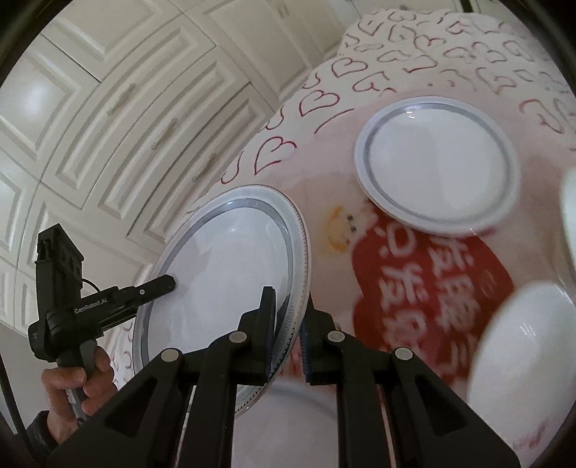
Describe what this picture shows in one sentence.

A black hand-held gripper is at a tilted white plate above a patterned surface with other white dishes, with white panelled cabinets behind and a hand holding a black grip at the left.

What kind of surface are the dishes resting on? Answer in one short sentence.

They are on a table or counter with a patterned covering that has heart outlines and a dark red area.

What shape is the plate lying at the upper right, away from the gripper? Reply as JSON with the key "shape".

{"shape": "round"}

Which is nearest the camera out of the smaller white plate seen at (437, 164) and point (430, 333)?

point (430, 333)

